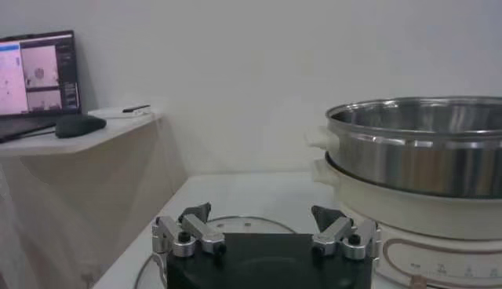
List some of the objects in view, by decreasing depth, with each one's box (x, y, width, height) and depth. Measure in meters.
- black laptop: [0, 31, 81, 112]; 0.768 m
- black computer mouse: [55, 115, 52, 23]; 0.509 m
- white electric cooker: [312, 159, 190, 130]; 0.306 m
- stainless steel steamer pot: [326, 97, 176, 102]; 0.270 m

